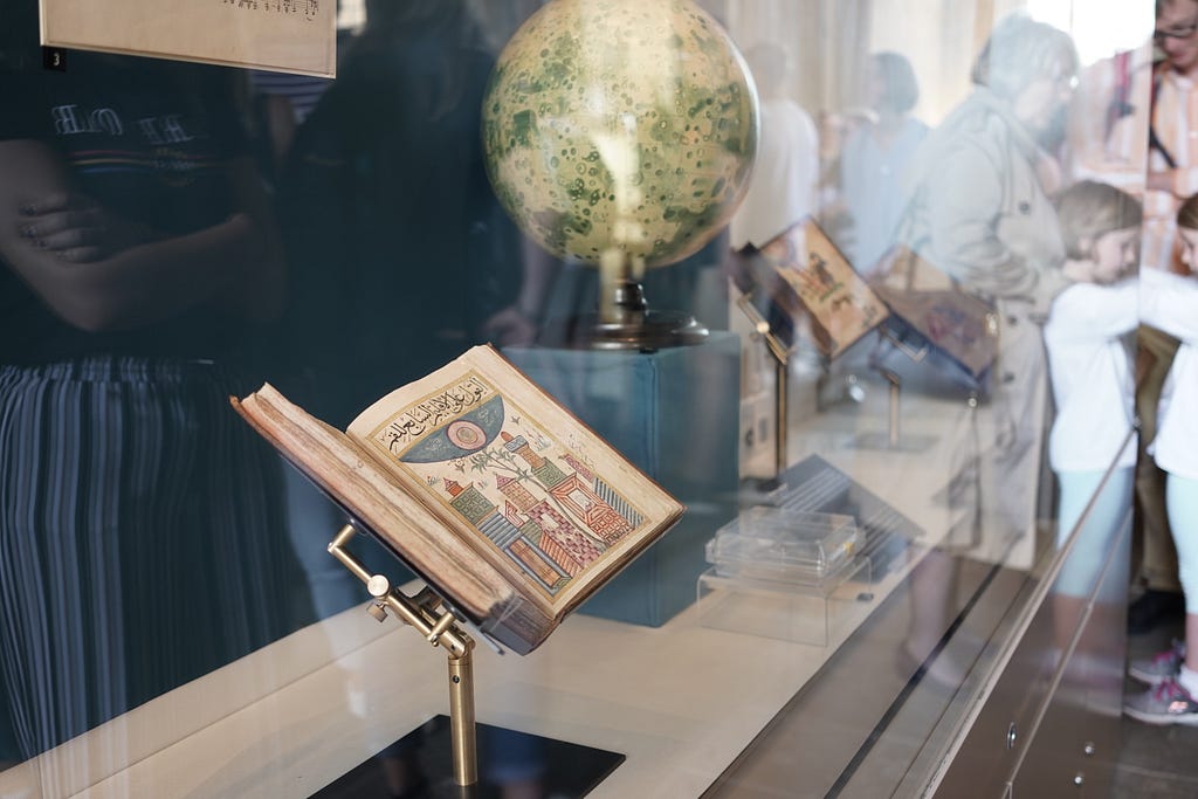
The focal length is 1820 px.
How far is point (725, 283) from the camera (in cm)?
227.8
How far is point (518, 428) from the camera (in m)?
1.69
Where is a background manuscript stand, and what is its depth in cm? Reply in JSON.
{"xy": [801, 304], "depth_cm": 244.0}
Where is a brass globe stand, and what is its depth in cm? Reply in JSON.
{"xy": [622, 316], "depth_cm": 197.8}
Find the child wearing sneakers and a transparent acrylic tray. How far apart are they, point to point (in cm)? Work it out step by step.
Child wearing sneakers: pixel (1094, 411), depth ≈ 343.8 cm
Transparent acrylic tray: pixel (780, 604), depth ≈ 211.1 cm
Gap across the image ≈ 75.5 cm
Depth gap = 343.8 − 211.1 = 132.7 cm
Total distance = √(gap across the image² + depth gap²) = √(75.5² + 132.7²) = 152.7 cm
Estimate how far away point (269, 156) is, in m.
1.67
